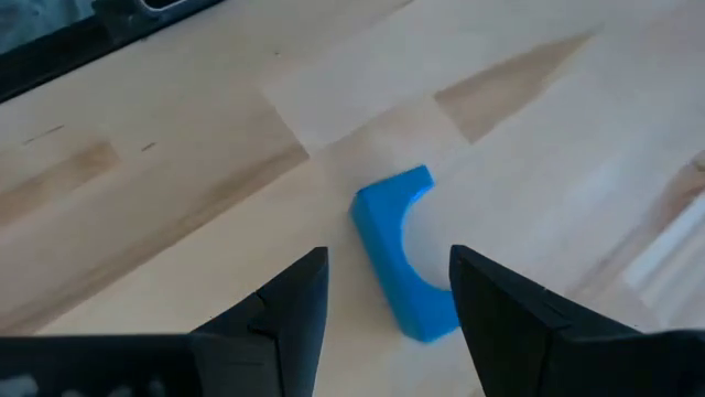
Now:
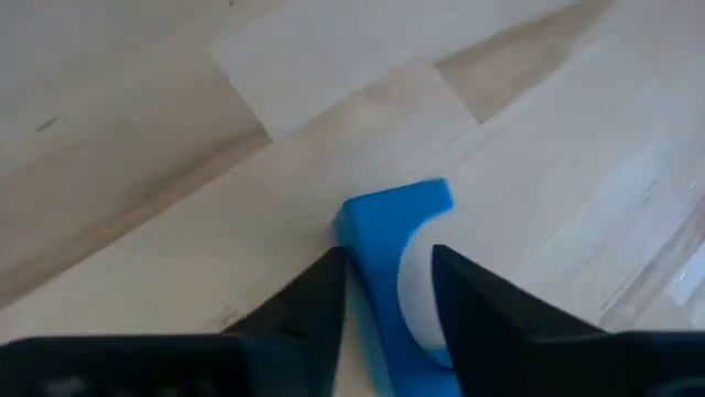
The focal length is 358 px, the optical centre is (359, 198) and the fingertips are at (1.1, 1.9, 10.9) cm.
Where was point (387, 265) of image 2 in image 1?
[392, 232]
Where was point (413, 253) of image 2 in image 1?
[411, 222]
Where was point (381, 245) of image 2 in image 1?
[386, 218]
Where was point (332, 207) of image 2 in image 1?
[349, 197]
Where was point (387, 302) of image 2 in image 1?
[396, 256]
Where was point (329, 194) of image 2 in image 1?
[349, 190]
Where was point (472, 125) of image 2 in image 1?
[463, 143]
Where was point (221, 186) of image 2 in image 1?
[271, 190]
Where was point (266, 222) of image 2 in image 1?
[302, 212]
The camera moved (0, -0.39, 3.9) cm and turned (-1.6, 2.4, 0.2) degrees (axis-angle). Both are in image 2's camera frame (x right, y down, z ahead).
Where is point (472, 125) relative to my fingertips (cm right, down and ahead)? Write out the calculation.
Same point in image 1: (463, 143)
Lens distortion: small
Without the rotation = (463, 143) rotated by (1.6, -2.4, -0.2) degrees = (447, 133)
Shift in x = 447 - 472 = -25 px
Pixels from centre = 447 - 359 = 88 px
Depth = (focal length · move right - pixels from centre · move ahead) / shift = (358 · 0 - 88 · 3.9) / (-25) = (0 - 343.2) / (-25) = -343.2 / (-25) = 13.7 cm
Right of the camera = (x - centre x) · depth / focal length = (472 - 359) · 13.7 / 358 = 4.3 cm
Down from the camera = (y - centre y) · depth / focal length = (125 - 198) · 13.7 / 358 = -2.8 cm
From the fingertips = (right, down, depth) - fingertips = (4.3, -2.8, 13.7) - (1.1, 1.9, 10.9) = (3.2, -4.7, 2.8) cm
Would the fingertips close on that exact spot? no
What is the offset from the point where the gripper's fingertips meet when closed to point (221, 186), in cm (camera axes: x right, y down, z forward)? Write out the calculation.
Same point in image 1: (271, 190)
Lens distortion: small
Without the rotation = (271, 190) rotated by (1.6, -2.4, -0.2) degrees = (255, 180)
Shift in x = 255 - 221 = 34 px
Pixels from centre = 255 - 359 = -104 px
Depth = (focal length · move right - pixels from centre · move ahead) / shift = (358 · 0 - (-104) · 3.9) / 34 = (0 - (-405.6)) / 34 = 405.6 / 34 = 11.9 cm
Right of the camera = (x - centre x) · depth / focal length = (221 - 359) · 11.9 / 358 = -4.6 cm
Down from the camera = (y - centre y) · depth / focal length = (186 - 198) · 11.9 / 358 = -0.4 cm
From the fingertips = (right, down, depth) - fingertips = (-4.6, -0.4, 11.9) - (1.1, 1.9, 10.9) = (-5.7, -2.3, 1.0) cm
Would the fingertips close on that exact spot? no
